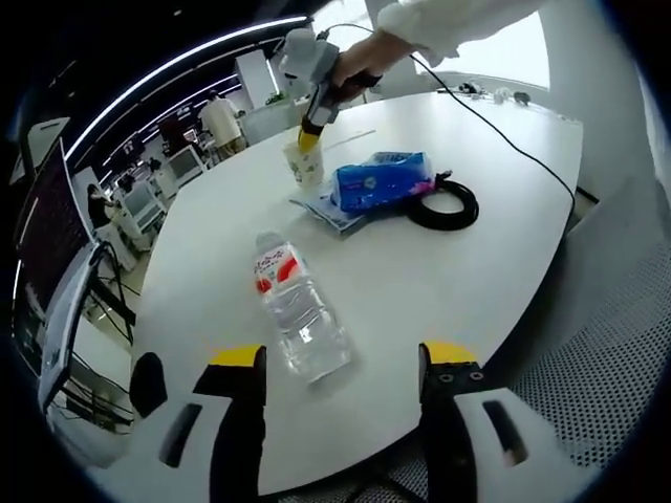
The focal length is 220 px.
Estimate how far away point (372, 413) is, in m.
0.129
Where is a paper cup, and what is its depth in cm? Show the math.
Location: (306, 167)
Opposite edges: (289, 166), (322, 161)
Span in pixels = √((322 − 289)² + (166 − 161)²) = 33 px
Physical span ≈ 5.6 cm
Depth = focal length × physical span ÷ span in pixels = 220 × 5.6 ÷ 33 = 37.3 cm
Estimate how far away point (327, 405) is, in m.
0.141
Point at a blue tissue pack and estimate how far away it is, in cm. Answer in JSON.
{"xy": [390, 177], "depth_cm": 29.7}
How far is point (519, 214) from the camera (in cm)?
22.9
